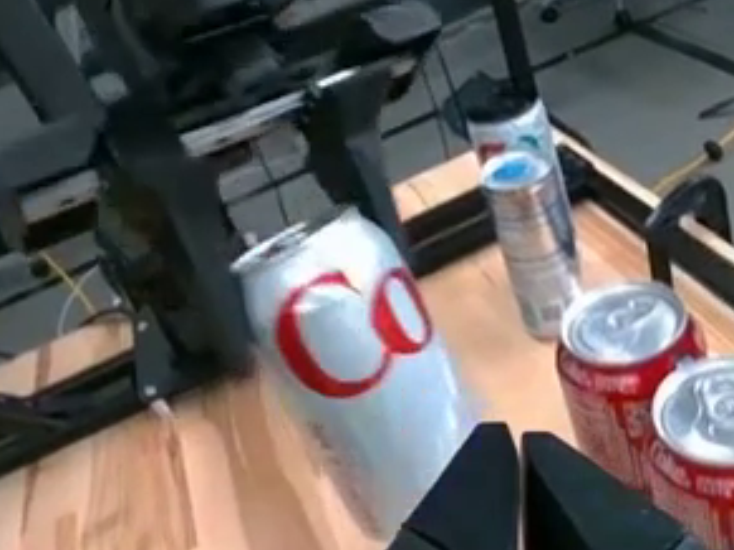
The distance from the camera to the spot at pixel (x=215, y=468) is 620 millimetres.
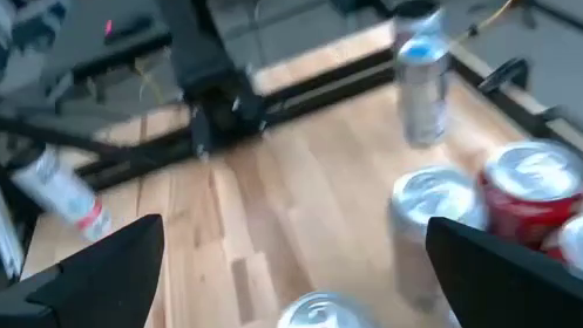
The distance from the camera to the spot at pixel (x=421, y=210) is 264 millimetres.
